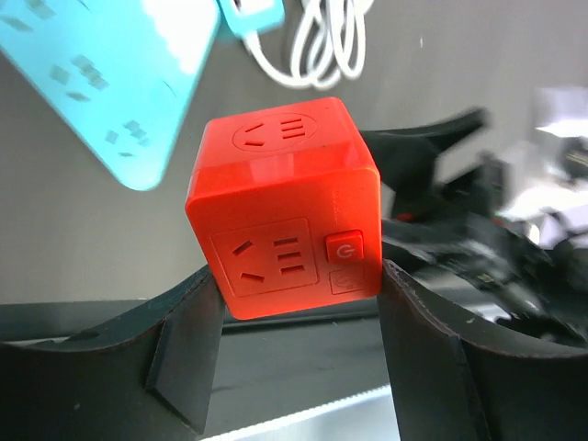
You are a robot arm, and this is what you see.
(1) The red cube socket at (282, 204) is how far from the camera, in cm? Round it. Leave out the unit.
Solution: 11
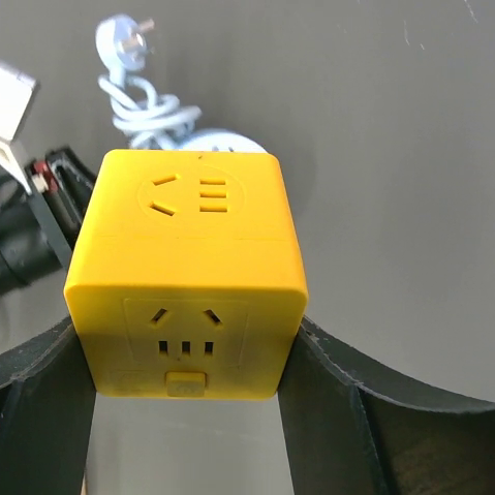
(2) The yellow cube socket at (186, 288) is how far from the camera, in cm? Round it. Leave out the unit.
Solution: 9
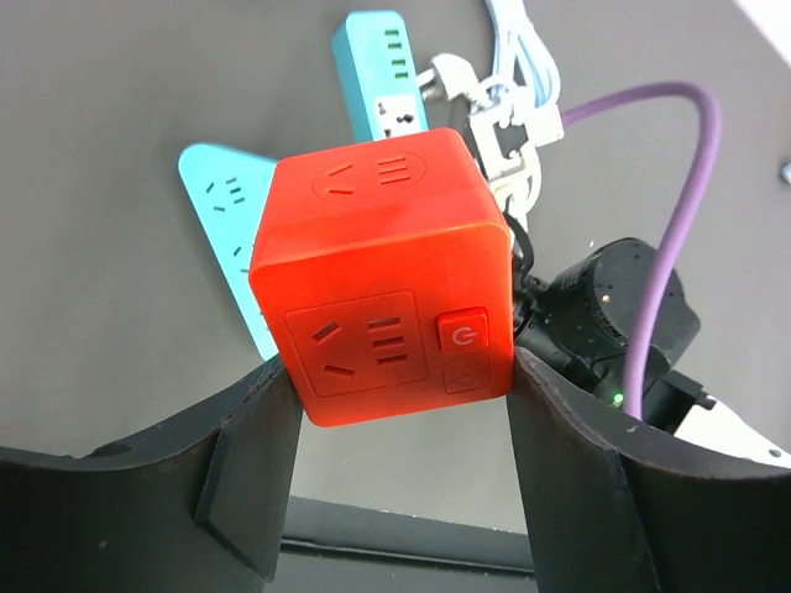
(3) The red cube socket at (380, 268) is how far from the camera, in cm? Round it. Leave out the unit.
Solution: 11
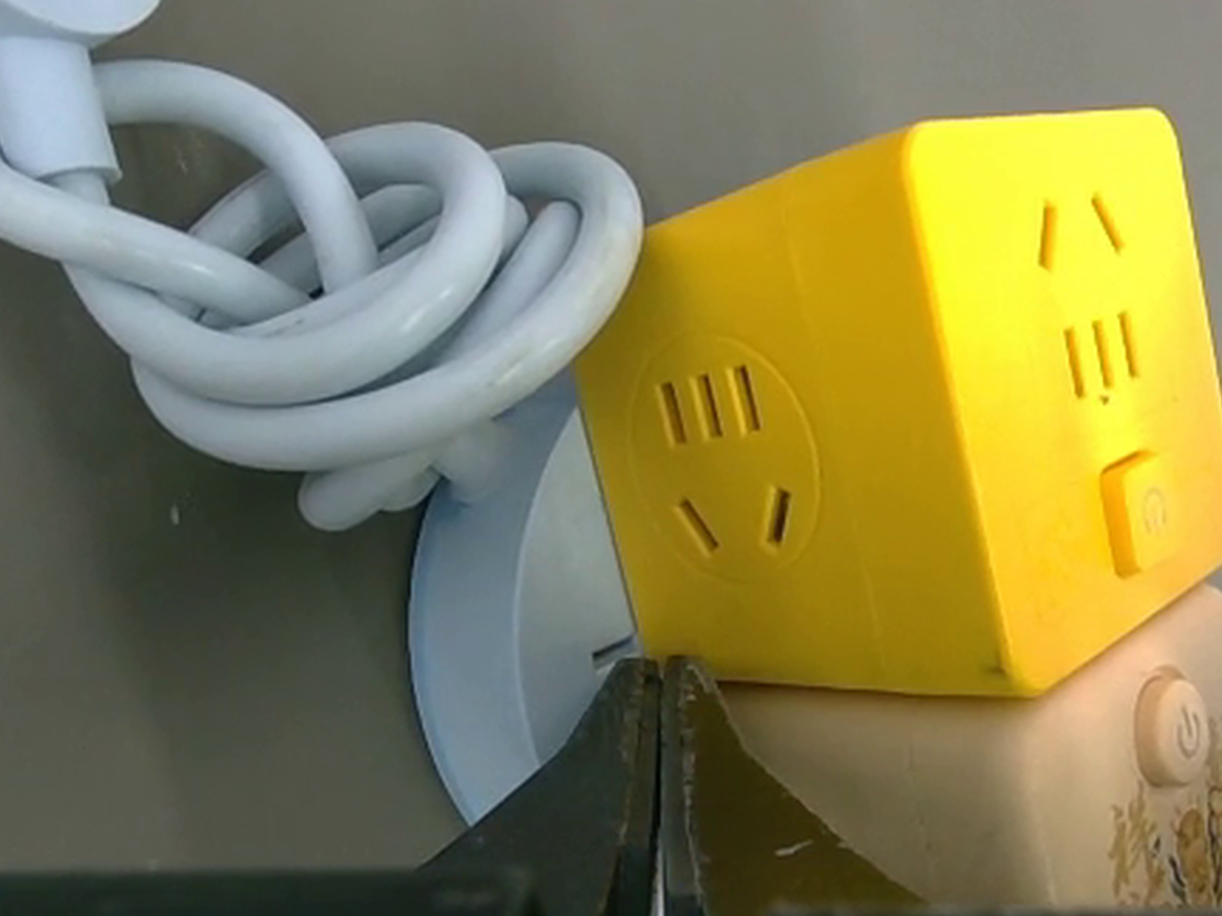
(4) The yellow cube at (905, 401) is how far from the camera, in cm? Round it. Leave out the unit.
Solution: 11
